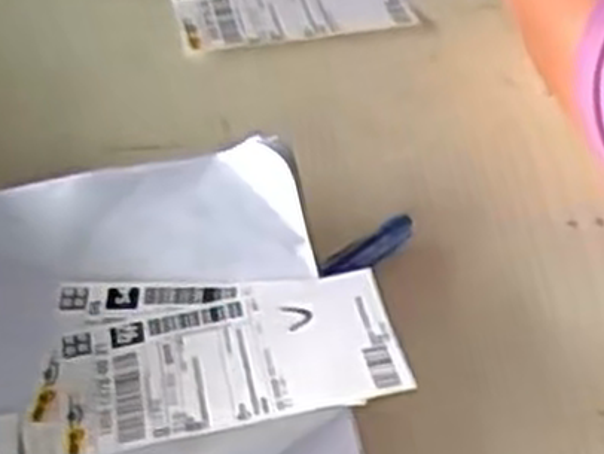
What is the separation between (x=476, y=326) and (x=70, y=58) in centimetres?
26.7

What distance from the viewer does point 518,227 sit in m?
0.529

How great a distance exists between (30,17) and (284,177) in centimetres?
21.5

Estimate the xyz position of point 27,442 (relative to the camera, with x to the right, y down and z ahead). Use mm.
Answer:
(-102, 80, 432)

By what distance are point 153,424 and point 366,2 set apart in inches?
12.38

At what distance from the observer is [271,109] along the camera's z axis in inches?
22.82

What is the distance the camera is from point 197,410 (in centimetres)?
42.9

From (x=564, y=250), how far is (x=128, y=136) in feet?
0.702

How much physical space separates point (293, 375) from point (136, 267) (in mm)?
92

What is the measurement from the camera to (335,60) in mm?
611

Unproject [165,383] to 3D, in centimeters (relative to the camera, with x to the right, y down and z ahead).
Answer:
(-5.2, 6.0, 44.6)

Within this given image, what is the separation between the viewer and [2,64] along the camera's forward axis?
59.9 cm

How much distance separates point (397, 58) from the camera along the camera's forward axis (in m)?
0.619

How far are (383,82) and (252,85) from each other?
0.221 ft

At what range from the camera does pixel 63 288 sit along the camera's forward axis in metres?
0.484

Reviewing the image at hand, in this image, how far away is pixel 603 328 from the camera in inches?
19.24

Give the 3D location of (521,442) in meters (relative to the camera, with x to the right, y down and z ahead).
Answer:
(0.083, 0.081, 0.446)

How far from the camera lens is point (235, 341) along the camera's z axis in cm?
46.0
